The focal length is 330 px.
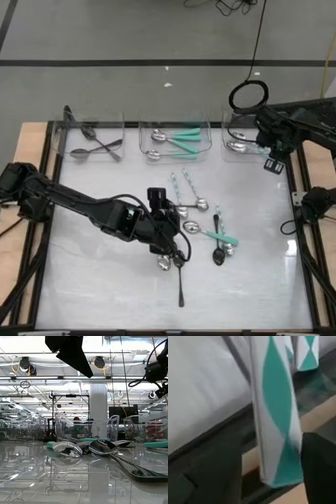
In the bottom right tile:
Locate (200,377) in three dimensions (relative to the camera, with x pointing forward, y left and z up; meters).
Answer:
(0.200, 0.032, 0.026)

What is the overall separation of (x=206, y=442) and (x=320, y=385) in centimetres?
8.3

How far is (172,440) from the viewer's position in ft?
0.716

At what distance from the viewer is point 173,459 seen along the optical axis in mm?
223

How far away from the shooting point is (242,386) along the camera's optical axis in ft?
0.698

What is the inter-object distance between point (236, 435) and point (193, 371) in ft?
0.169

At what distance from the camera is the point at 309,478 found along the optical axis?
100mm

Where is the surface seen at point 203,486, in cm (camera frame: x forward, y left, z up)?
(6.9, 1.0, -1.4)

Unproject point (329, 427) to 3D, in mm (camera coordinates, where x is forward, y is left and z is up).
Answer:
(236, -54, -5)

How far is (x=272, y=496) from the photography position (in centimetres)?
25.2

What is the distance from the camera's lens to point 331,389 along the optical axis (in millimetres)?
207

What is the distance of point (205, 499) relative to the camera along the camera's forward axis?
2.53 inches

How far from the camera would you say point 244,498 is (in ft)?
0.801

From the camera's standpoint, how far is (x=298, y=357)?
196 mm
